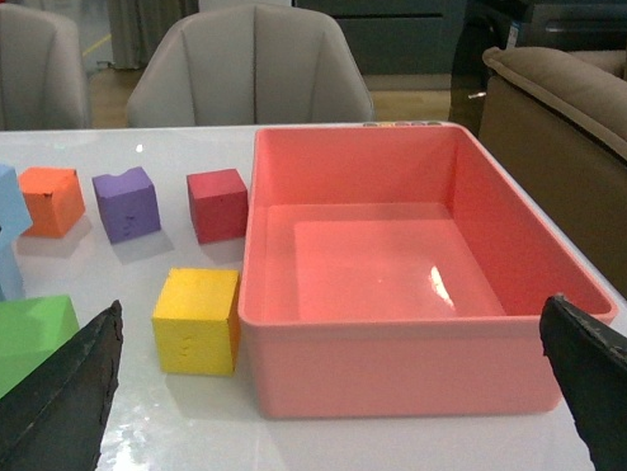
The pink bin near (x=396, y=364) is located 26.2 centimeters from the end effector's fingertips.
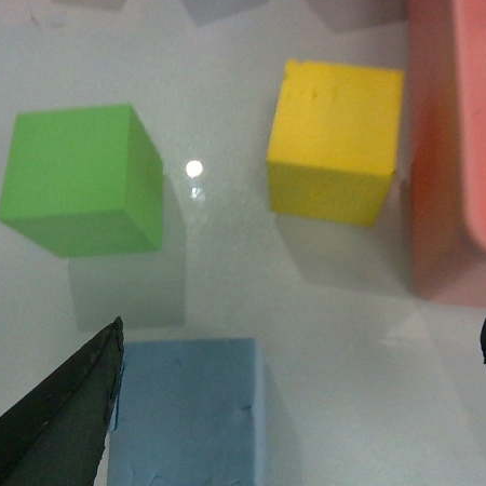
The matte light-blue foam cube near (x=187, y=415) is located 8.4 centimeters from the end effector's fingertips.
